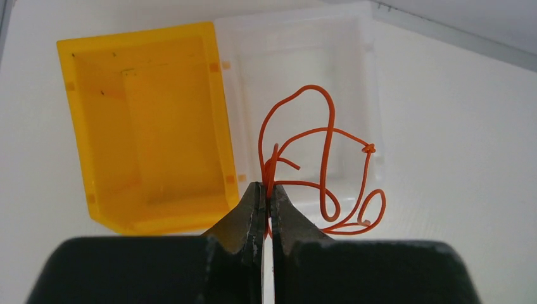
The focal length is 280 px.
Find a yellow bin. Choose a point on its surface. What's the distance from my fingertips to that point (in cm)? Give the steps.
Where the fingertips would meet: pixel (269, 188), depth ~ 14.9 cm
Yellow bin: pixel (144, 88), depth ~ 28.8 cm
Forward = object depth - fingertip depth = 28.8 - 14.9 = 13.9 cm
Right of the fingertips ~ -13.3 cm
Down from the fingertips ~ -8.8 cm
Distance = sqrt(forward**2 + right**2 + down**2) = sqrt(13.9**2 + (-13.3)**2 + (-8.8)**2) = 21.2 cm
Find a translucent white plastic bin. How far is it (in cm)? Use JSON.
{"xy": [287, 50], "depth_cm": 28.9}
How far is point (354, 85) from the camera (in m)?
0.29
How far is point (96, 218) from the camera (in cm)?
22.6
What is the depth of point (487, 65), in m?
0.29
